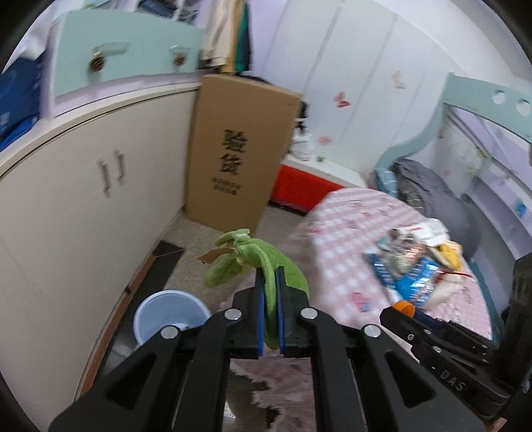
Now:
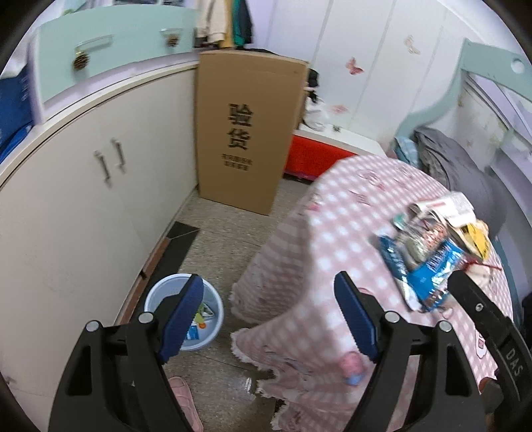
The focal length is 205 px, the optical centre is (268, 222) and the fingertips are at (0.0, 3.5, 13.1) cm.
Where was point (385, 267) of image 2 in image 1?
[374, 277]
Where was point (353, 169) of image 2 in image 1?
[344, 199]
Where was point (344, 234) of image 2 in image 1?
[341, 252]
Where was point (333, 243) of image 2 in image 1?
[334, 258]
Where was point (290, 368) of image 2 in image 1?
[293, 372]
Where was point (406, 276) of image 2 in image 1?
[393, 284]
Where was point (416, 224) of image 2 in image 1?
[397, 244]
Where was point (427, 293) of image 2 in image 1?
[407, 297]
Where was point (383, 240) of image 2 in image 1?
[371, 256]
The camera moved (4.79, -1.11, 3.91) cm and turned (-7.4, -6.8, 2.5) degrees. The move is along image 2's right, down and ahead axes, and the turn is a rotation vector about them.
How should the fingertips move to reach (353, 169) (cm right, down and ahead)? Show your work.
In image 1: (344, 199)
Lens distortion: too large to triangulate
Estimated depth ≈ 31.8 cm
Right of the camera ≈ 14.5 cm
Down from the camera ≈ -8.9 cm
Offset = (right, down, depth) − fingertips = (14.5, -8.9, 31.8) − (0.0, 3.5, 13.1) = (14.5, -12.4, 18.7) cm
Between the fingers? no
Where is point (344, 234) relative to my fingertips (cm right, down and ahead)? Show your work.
In image 1: (341, 252)
Lens distortion: small
Corrected for the turn = (341, 252) rotated by (7.4, 6.8, -2.5) degrees = (370, 222)
Disparity in x = 370 − 344 = 26 px
Pixels from centre = 370 − 268 = 102 px
Depth = (focal length × move right − pixels from centre × move ahead) ÷ disparity = (205 × 4.79 − 102 × 3.91) ÷ 26 = (981.95 − 398.82) ÷ 26 = 583.13 ÷ 26 = 22.4 cm
Right of the camera ≈ 8.9 cm
Down from the camera ≈ 1.4 cm
Offset = (right, down, depth) − fingertips = (8.9, 1.4, 22.4) − (0.0, 3.5, 13.1) = (8.9, -2.1, 9.3) cm
Between the fingers? no
